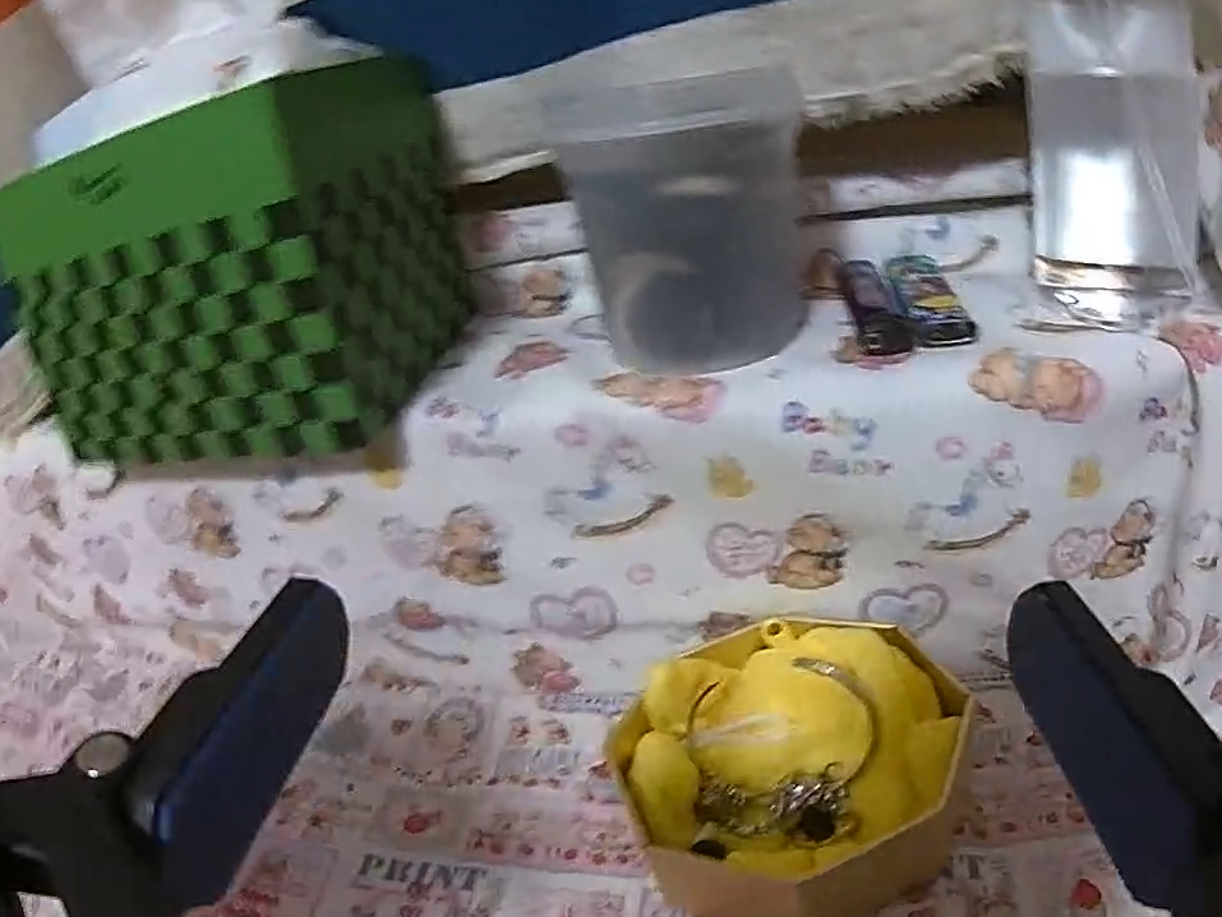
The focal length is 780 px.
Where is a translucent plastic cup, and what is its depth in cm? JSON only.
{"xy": [687, 226], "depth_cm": 26.0}
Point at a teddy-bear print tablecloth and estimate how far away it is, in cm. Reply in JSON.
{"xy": [815, 469], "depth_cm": 26.2}
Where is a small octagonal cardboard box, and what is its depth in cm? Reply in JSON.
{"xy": [802, 884], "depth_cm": 18.1}
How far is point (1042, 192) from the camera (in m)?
0.287
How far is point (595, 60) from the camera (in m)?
0.323
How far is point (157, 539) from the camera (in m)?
0.313
